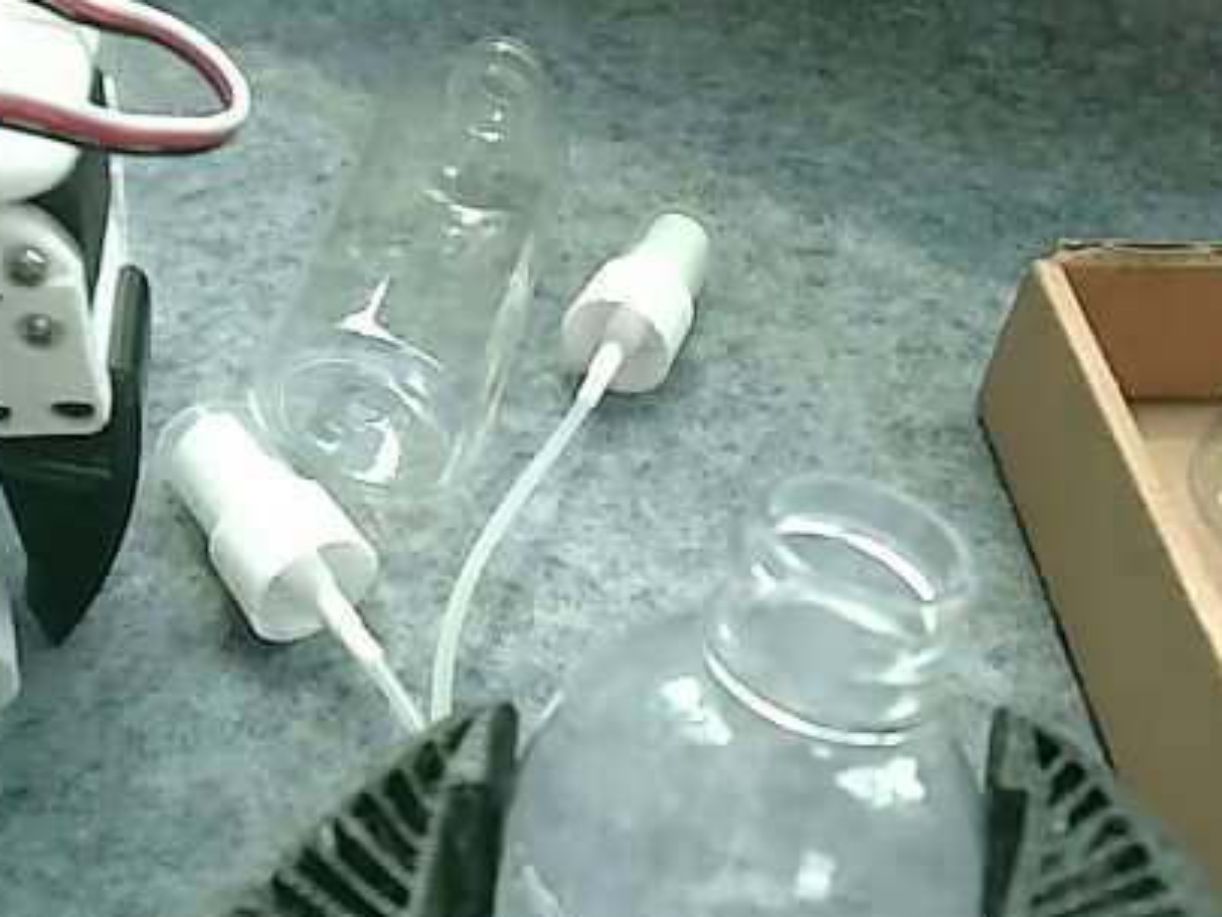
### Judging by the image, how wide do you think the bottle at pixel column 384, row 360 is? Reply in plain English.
Measured across, the bottle at pixel column 384, row 360 comes to 4.7 cm.

